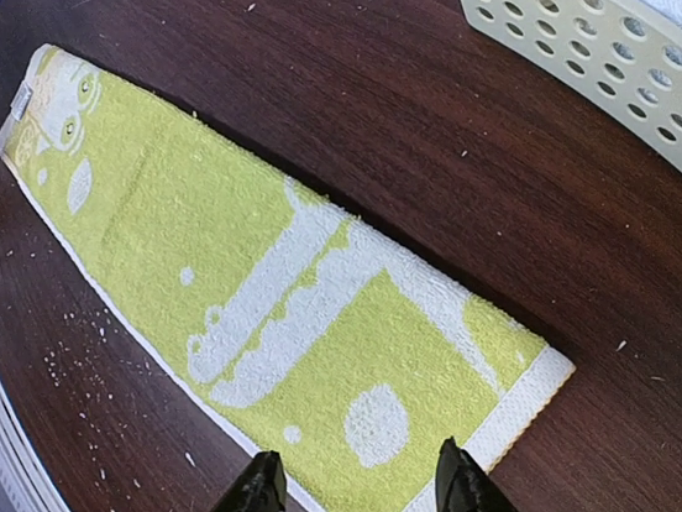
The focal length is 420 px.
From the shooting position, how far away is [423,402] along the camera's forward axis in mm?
167

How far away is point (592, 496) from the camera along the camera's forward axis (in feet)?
0.461

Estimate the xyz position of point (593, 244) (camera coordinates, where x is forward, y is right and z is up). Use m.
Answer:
(0.150, 0.103, 0.004)

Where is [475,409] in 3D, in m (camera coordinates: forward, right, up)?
(0.157, 0.054, -0.063)

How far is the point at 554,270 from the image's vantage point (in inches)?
6.13

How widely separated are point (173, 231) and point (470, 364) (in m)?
0.168

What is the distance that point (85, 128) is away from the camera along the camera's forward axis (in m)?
0.267

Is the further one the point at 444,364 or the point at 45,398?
the point at 45,398

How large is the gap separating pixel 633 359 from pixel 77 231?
0.334 m

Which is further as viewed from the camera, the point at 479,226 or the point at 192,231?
the point at 192,231

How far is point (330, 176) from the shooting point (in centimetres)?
19.4

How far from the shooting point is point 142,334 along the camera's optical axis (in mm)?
225

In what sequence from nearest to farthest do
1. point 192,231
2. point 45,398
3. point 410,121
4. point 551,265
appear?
1. point 551,265
2. point 410,121
3. point 192,231
4. point 45,398

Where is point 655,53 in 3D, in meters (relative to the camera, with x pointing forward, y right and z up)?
(0.087, 0.091, 0.058)

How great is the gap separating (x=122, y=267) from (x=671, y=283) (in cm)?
28.8

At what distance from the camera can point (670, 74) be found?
3.51 inches

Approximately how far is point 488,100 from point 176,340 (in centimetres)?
19.9

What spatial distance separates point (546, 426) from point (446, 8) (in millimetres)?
199

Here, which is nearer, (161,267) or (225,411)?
(225,411)

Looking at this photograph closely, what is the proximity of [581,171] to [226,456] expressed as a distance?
8.91 inches

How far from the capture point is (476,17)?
15.8cm

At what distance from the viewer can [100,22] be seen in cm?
28.3

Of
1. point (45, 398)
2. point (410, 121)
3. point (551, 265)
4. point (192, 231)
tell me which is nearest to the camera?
point (551, 265)
